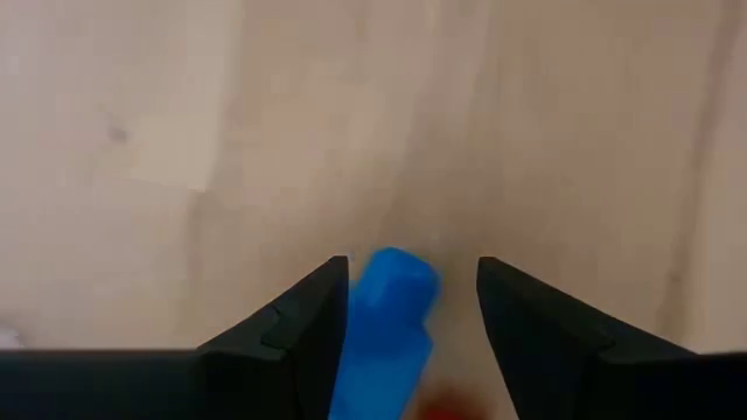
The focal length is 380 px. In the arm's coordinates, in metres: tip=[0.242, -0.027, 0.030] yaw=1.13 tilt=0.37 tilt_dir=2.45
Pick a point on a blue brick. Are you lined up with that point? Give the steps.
Blue brick: at (388, 317)
Where the gripper would land: (400, 269)
Offset right in the picture ≈ -0.004 m
Offset up in the picture ≈ -0.016 m
Picture right, in the arm's axes = (cos(yaw), sin(yaw)) = (cos(1.13), sin(1.13)) = (0.427, 0.904)
Picture up, in the arm's axes = (-sin(yaw), cos(yaw)) = (-0.904, 0.427)
Move = offset right × picture right + offset up × picture up = -0.004 × (0.427, 0.904) + (-0.016) × (-0.904, 0.427) = (0.013, -0.010) m
Target = tip + move = (0.242, -0.027) + (0.013, -0.010) = (0.255, -0.037) m
Length of the move = √(0.013² + (-0.010)²) = 0.016 m
Lined up (within 0.02 m)? 0.016 < 0.02, so yes
